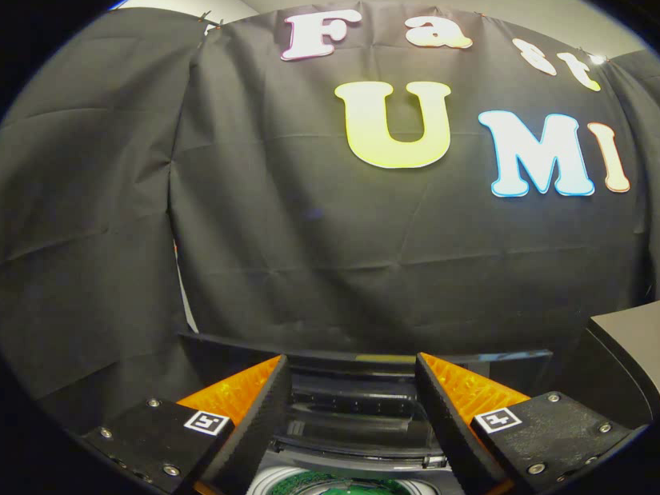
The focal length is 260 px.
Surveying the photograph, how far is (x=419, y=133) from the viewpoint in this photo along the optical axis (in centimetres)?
61.1

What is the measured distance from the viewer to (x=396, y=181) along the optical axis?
25.04 inches

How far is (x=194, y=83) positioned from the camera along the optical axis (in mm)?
573

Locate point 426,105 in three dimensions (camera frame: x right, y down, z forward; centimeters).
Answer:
(25.4, -45.6, 58.8)

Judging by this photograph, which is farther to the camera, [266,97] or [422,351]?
[422,351]

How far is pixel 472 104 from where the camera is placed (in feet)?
1.846

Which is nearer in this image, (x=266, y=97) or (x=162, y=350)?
(x=162, y=350)

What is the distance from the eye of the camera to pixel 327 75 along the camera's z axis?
23.82 inches

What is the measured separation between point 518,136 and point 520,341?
0.722 metres

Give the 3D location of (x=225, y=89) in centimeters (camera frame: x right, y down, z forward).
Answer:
(-32.4, -52.6, 59.0)

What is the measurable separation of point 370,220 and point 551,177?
1.836 ft

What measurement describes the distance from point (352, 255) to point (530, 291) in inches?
21.45

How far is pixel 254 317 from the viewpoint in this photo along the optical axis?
0.666 metres

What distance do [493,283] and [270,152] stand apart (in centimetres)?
72.6

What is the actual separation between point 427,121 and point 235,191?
21.60 inches

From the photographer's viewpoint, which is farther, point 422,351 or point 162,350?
point 422,351

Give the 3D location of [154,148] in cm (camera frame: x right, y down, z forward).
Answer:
(-47.8, -30.1, 53.6)

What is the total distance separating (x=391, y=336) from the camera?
2.232ft

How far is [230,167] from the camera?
2.019 feet

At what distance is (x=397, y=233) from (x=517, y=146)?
1.520 feet

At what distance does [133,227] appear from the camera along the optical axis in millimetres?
499
